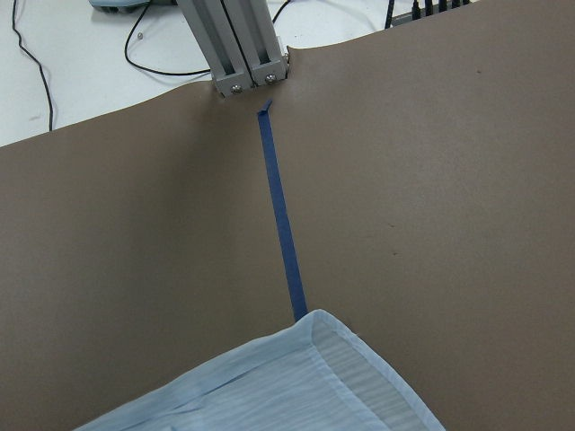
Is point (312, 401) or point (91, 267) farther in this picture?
point (91, 267)

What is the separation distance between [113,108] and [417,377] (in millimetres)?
518

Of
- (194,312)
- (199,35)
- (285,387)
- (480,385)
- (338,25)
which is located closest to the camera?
(480,385)

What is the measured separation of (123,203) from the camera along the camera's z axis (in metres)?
0.367

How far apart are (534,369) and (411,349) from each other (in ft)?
0.230

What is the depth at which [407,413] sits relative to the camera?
0.816 ft

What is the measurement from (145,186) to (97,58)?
375mm

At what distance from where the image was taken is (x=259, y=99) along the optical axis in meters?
0.383

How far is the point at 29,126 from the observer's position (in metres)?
0.598

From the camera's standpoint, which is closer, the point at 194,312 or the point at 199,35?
the point at 194,312

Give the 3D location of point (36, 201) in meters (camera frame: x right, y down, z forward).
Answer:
(-0.237, -0.012, 0.390)

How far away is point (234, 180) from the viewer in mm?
352

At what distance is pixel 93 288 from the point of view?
33.5 cm

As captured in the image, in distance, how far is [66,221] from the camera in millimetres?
372

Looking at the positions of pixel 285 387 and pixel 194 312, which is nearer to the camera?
pixel 285 387

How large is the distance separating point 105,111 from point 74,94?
0.242ft

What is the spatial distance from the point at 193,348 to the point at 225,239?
0.278 feet

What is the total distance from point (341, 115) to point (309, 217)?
99mm

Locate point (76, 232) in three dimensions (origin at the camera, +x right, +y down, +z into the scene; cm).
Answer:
(-18.6, 1.6, 36.4)

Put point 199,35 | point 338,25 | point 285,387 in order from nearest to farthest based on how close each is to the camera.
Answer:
point 285,387 → point 199,35 → point 338,25

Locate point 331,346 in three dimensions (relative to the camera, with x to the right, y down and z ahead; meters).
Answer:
(0.029, 0.088, 0.276)

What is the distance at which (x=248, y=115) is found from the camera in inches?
14.89

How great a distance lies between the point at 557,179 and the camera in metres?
0.294
